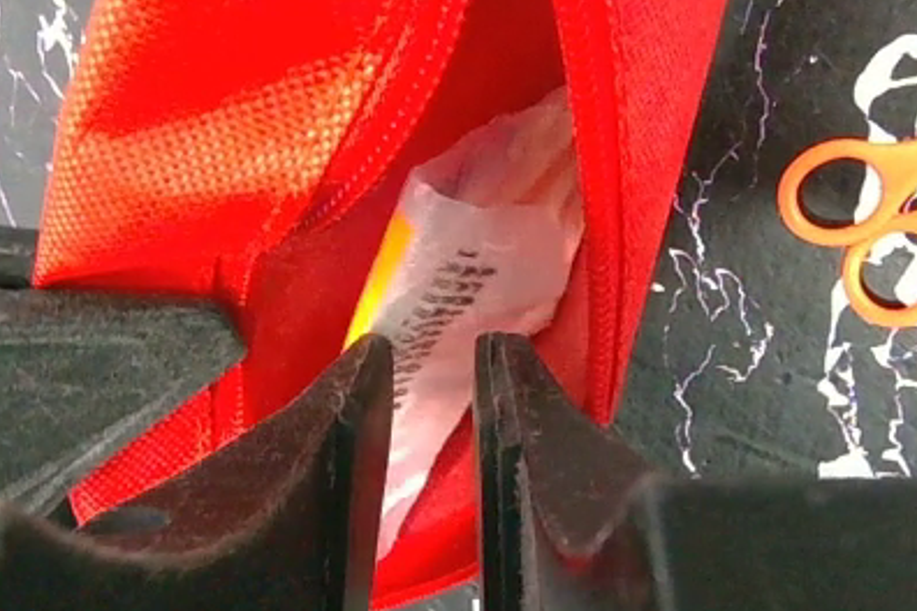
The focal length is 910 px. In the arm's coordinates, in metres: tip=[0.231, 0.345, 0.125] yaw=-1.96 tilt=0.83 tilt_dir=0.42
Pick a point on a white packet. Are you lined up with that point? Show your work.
White packet: pixel (485, 251)
Spot straight below the gripper: (431, 349)
Error right in the picture: about 0.009 m
Error up in the picture: about 0.019 m
Picture right, in the arm's axes = (cos(yaw), sin(yaw)) = (cos(-1.96), sin(-1.96)) = (-0.379, -0.925)
Picture up, in the arm's axes = (-sin(yaw), cos(yaw)) = (0.925, -0.379)
Move = error right * picture right + error up * picture up = 0.009 * (-0.379, -0.925) + 0.019 * (0.925, -0.379) = (0.014, -0.016) m
Goal = tip + move = (0.231, 0.345) + (0.014, -0.016) = (0.245, 0.329) m
Length of the move = sqrt(0.014^2 + (-0.016)^2) = 0.021 m
Lined up (within 0.02 m)? 0.021 >= 0.02, so no
